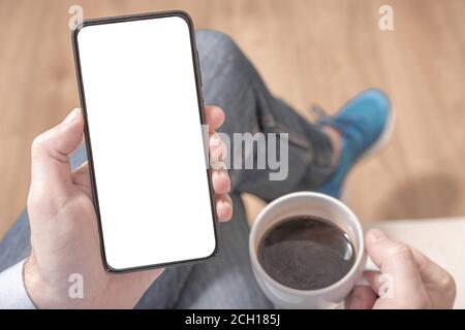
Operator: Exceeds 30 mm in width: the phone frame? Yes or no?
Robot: yes
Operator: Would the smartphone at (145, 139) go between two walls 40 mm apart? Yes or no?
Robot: no
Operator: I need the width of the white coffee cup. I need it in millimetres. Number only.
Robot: 76
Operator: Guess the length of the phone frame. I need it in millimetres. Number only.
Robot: 159
